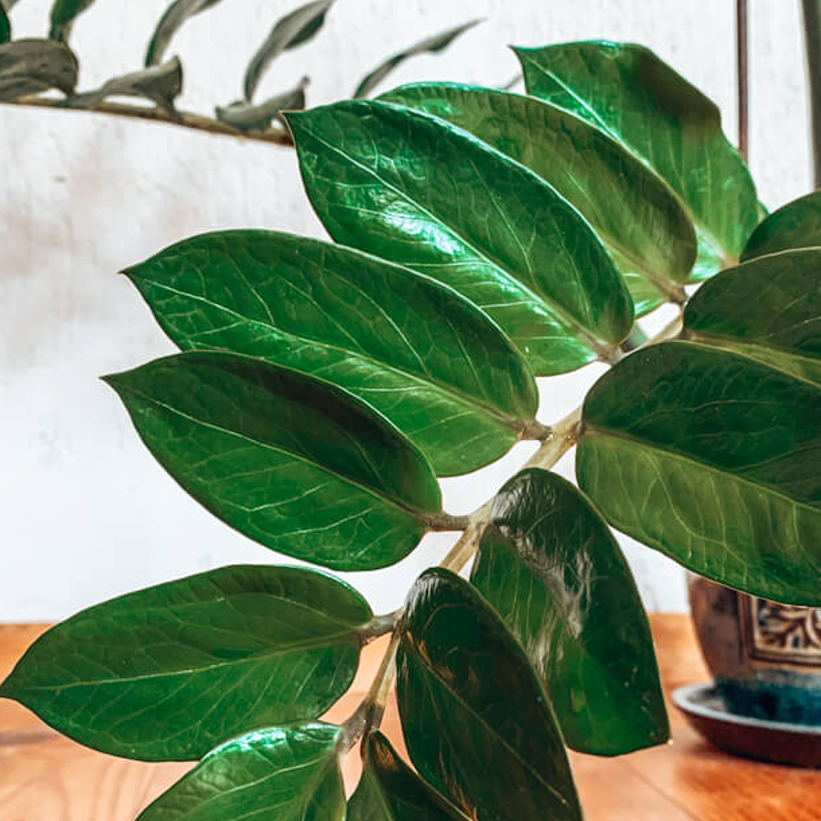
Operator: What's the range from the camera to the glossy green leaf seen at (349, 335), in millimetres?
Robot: 336 millimetres
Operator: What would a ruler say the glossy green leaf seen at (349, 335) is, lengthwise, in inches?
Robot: 3.3 inches
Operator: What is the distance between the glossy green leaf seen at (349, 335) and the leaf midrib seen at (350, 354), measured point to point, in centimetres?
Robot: 0.4 centimetres
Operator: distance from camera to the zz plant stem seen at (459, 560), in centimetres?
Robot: 32.7 centimetres
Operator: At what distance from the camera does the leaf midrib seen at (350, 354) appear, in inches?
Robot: 13.3 inches
